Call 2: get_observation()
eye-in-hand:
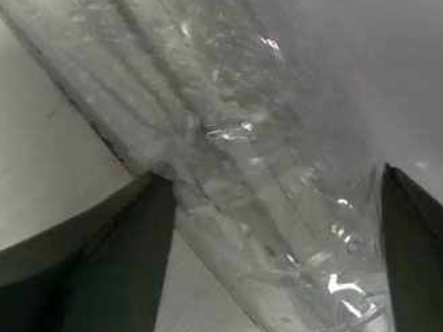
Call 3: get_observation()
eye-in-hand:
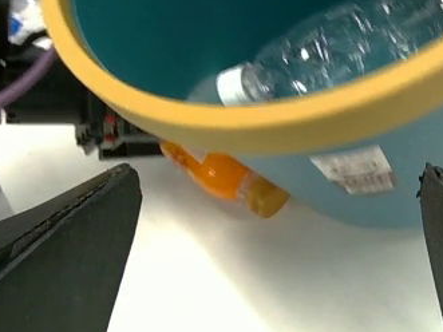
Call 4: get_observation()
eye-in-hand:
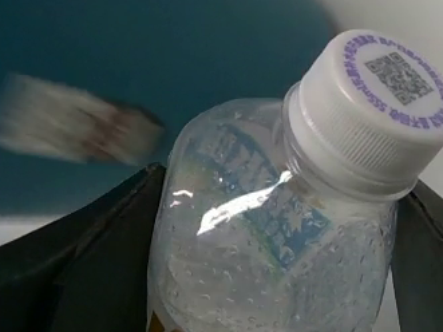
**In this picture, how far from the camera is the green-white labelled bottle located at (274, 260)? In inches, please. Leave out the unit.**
4

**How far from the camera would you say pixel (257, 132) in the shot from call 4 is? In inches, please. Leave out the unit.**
5

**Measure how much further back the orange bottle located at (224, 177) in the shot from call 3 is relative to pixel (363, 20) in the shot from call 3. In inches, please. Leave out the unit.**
6

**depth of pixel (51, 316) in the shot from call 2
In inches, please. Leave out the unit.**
3

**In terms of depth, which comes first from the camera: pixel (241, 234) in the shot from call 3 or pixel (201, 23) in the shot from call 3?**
pixel (201, 23) in the shot from call 3

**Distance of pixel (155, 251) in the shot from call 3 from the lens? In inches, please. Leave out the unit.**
20

